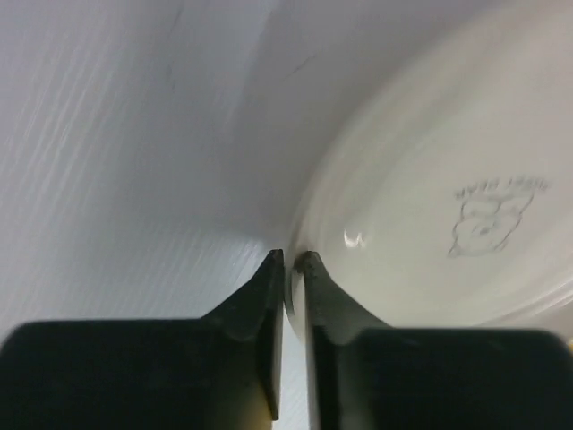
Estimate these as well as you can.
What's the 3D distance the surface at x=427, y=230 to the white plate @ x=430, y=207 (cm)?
1.2cm
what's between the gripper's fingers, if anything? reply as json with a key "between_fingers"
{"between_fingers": "the rim of a white plate"}
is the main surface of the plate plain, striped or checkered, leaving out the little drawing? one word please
plain
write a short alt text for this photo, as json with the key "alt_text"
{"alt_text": "a close-up of dark gripper fingers at the edge of a white plate with a small animal drawing on it"}
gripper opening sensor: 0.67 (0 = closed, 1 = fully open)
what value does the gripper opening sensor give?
it reads 0.67
